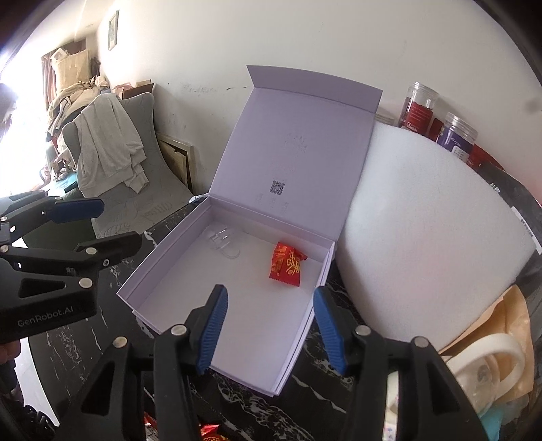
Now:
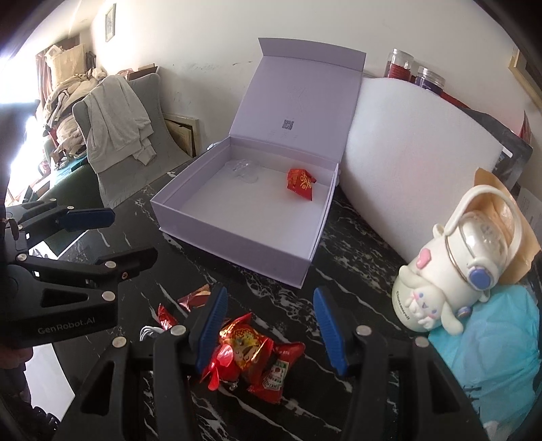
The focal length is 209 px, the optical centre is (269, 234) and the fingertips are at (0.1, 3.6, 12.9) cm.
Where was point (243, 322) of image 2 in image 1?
[212, 432]
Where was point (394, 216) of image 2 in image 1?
[391, 316]
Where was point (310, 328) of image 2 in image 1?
[277, 432]
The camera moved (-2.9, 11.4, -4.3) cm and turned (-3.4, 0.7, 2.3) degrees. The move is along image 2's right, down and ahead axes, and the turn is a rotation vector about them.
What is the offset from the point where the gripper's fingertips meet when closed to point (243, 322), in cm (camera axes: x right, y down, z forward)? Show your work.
Match in image 1: (212, 432)
Lens distortion: too large to triangulate
Depth by eye ≈ 19.0 cm
Right of the camera ≈ -2.5 cm
Down from the camera ≈ 8.6 cm
From the fingertips = (right, down, depth) - fingertips = (-2.5, 8.6, 19.0) - (0.1, 3.6, 12.9) = (-2.6, 5.0, 6.1) cm
If I closed now, would that point be between the fingertips? no
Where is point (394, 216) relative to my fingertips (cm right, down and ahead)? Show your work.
Match in image 1: (391, 316)
Lens distortion: too large to triangulate
Depth by eye ≈ 27.4 cm
Right of the camera ≈ 18.9 cm
Down from the camera ≈ -2.8 cm
From the fingertips = (right, down, depth) - fingertips = (18.9, -2.8, 27.4) - (0.1, 3.6, 12.9) = (18.8, -6.4, 14.5) cm
If I closed now, would that point be between the fingertips? no
